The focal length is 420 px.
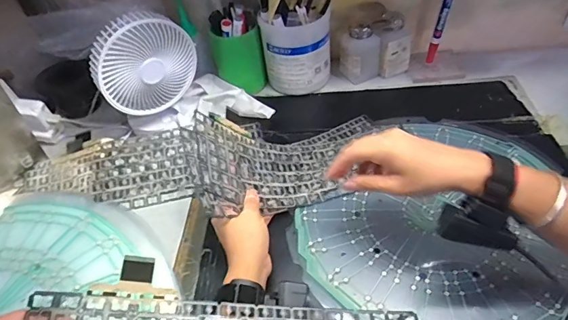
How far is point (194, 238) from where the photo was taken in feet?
1.80

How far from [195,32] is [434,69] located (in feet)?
1.38

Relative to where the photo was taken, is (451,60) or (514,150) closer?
(514,150)

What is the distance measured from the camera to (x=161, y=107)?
0.65 meters

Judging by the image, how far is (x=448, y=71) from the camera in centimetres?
72.8

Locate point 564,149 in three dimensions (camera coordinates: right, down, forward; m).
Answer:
(0.406, -0.015, 0.600)

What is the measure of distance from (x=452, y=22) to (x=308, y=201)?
0.46 m

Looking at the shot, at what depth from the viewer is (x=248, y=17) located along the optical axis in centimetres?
67.1

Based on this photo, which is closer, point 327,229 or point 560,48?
point 327,229

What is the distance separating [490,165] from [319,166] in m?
0.26

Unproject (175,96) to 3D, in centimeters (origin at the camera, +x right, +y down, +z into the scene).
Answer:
(-17.0, -9.9, 64.9)

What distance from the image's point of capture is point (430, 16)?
0.79 meters

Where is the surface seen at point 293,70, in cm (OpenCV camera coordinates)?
(1.5, -15.0, 69.3)

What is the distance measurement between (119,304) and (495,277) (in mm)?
393

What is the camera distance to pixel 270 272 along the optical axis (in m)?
0.46

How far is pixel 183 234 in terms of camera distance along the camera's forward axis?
553 mm

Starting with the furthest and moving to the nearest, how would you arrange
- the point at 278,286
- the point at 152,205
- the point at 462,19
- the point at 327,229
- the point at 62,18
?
the point at 462,19
the point at 62,18
the point at 152,205
the point at 327,229
the point at 278,286

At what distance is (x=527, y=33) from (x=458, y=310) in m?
0.57

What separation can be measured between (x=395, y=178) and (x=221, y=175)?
20.3cm

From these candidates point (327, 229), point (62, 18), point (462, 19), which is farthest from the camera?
point (462, 19)

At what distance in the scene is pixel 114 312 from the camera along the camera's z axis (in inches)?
13.30

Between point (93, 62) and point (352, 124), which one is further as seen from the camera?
point (352, 124)

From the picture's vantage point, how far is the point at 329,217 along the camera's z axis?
0.55 meters
